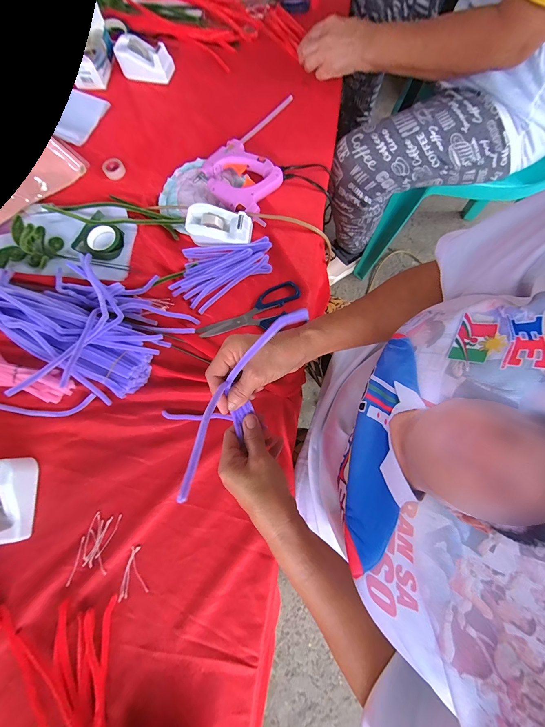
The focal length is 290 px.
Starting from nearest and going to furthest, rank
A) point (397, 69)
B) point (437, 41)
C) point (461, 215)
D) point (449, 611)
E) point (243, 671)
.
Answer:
point (449, 611)
point (243, 671)
point (437, 41)
point (397, 69)
point (461, 215)

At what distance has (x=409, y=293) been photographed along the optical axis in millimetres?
305

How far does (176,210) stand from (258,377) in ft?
1.295

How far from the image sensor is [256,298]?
462 mm

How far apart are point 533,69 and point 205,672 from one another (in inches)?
40.49

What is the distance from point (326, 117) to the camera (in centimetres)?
59.7

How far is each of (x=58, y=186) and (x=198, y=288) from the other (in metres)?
0.351

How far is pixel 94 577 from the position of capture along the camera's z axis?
0.367m

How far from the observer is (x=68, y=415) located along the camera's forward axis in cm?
41.3

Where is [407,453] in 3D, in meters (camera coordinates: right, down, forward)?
(0.088, 0.059, 0.188)

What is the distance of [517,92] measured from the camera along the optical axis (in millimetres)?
517

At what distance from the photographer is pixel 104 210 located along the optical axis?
0.499 meters

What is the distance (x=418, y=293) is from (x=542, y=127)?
0.562 m

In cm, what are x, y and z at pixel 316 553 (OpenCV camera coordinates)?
(4.2, 18.1, 27.3)

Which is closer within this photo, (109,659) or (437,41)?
(109,659)

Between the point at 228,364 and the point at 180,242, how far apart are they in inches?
12.33

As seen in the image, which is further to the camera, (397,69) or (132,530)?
(397,69)

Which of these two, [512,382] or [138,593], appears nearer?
[512,382]

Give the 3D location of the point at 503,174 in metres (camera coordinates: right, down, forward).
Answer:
(0.491, -0.403, 0.612)

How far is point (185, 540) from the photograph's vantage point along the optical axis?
37.8 centimetres

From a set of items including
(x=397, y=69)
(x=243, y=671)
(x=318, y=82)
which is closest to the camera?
(x=243, y=671)

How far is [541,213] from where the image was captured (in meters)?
0.201

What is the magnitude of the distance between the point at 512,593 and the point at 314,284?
43.0cm
